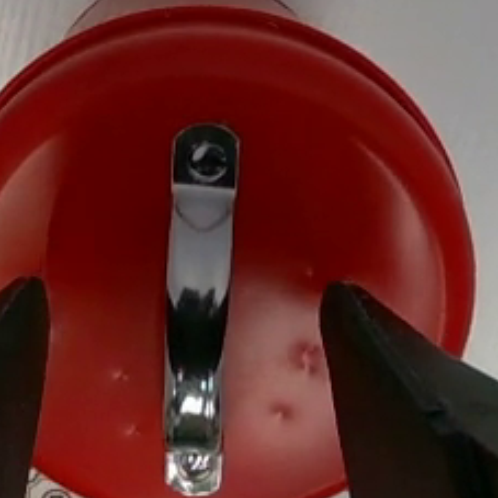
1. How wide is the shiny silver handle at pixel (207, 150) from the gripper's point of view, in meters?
0.010 meters
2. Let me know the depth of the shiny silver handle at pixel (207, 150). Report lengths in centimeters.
14.8 centimeters
